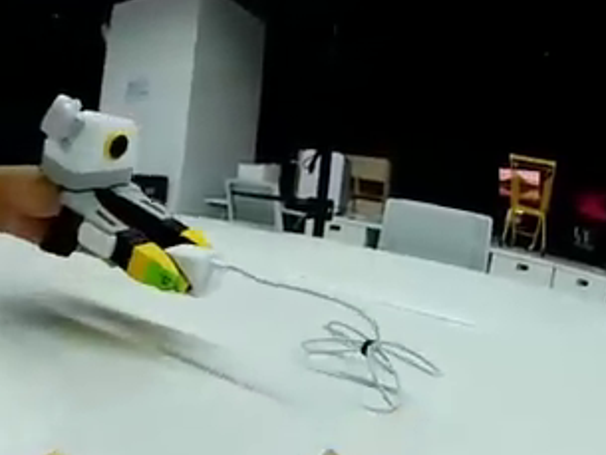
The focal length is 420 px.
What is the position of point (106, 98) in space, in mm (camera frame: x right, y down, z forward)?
(-1538, -1091, 3049)

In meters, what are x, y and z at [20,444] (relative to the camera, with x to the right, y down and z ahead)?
(-0.132, 0.108, 0.152)

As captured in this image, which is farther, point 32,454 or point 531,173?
point 531,173

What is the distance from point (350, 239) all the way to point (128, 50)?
2259 mm

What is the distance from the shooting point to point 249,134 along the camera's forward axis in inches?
143.82

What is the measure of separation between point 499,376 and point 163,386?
30.9 centimetres

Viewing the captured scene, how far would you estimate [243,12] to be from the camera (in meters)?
3.30

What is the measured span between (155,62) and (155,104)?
34.3cm

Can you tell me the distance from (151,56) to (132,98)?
1.215 ft

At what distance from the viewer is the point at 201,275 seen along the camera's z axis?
0.31m

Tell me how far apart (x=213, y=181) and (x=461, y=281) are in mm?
2630

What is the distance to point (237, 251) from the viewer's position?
0.82m

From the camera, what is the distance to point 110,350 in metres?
0.29

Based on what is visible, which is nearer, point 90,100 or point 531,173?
point 531,173

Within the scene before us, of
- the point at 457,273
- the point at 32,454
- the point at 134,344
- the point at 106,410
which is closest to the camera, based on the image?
the point at 32,454

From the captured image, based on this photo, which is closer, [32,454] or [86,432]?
[32,454]

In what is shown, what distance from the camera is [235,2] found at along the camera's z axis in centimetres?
317.4

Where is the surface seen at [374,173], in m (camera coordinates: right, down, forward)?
(0.576, -0.420, 3.295)

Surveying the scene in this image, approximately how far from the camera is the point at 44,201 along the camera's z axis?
31.7cm

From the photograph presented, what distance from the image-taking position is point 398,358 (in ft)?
1.24

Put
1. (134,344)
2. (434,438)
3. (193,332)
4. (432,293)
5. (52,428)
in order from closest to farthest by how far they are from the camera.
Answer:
1. (52,428)
2. (434,438)
3. (134,344)
4. (193,332)
5. (432,293)

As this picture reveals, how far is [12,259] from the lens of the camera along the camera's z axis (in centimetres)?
49.4

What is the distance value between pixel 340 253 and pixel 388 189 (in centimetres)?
238.2
